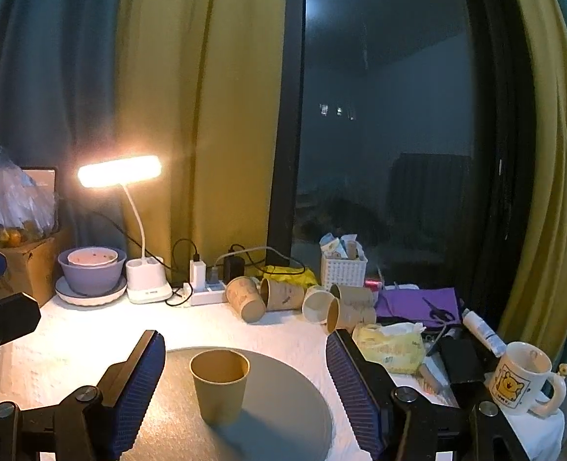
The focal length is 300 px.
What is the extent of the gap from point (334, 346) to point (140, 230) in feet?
1.953

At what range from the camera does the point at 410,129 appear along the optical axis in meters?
0.865

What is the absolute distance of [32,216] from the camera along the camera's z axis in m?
0.502

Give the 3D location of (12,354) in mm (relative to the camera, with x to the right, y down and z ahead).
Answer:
(-434, 194, 309)

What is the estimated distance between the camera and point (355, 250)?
0.678 m

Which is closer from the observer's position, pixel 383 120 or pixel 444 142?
pixel 383 120

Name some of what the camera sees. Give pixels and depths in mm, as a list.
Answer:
- mat [289, 439]: 293 mm

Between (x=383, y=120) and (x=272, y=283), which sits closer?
(x=272, y=283)

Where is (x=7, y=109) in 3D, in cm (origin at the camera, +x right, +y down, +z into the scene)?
(-67.8, -33.2, 47.7)

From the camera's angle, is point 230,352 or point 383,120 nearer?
point 230,352

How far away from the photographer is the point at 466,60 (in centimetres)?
90.7

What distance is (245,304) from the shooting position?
0.564m

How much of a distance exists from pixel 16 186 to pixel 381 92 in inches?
39.15

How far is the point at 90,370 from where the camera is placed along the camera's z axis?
13.66 inches

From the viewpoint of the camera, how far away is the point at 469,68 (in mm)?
919

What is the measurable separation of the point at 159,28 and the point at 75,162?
37.9 centimetres

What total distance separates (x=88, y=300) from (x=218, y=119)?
1.545ft

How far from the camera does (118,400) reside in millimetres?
64
